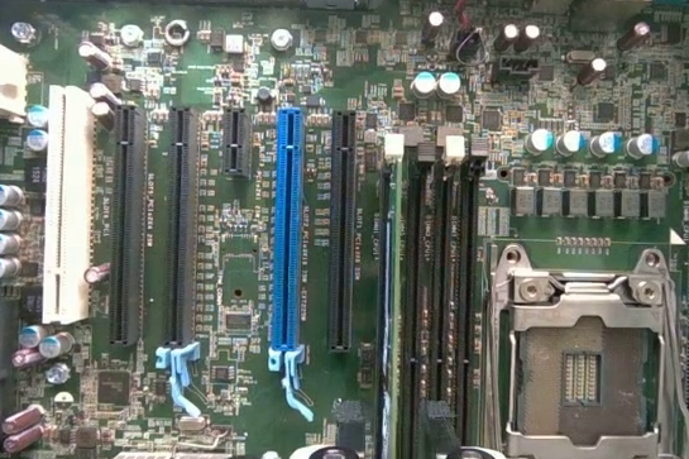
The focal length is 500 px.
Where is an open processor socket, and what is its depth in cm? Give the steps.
Location: (584, 359)
Edge pixels: (508, 378), (680, 358)
Size in the image = √((680 − 508)² + (378 − 358)²) = 173 px
Actual size ≈ 6.9 cm
Depth = focal length × actual size ÷ size in the image = 500 × 6.9 ÷ 173 = 19.9 cm
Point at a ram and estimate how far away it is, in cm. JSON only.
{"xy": [393, 304], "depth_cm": 18.6}
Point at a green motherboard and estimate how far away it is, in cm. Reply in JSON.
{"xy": [231, 63], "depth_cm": 19.6}
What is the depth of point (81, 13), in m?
0.20
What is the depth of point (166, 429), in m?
0.19
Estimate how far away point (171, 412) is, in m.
0.19
